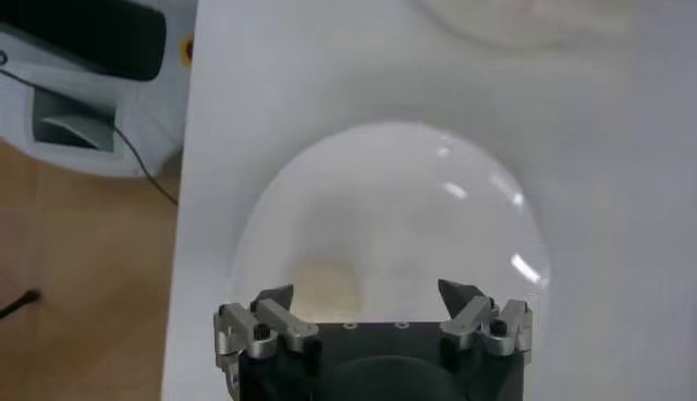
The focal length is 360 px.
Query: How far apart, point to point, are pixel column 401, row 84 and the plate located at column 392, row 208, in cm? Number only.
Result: 13.0
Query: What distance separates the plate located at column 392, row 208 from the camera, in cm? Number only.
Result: 36.5
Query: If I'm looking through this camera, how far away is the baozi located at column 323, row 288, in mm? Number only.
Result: 356
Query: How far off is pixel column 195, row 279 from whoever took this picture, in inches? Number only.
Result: 13.4
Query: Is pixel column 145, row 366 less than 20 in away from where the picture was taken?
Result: No
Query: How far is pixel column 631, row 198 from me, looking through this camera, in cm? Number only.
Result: 41.8
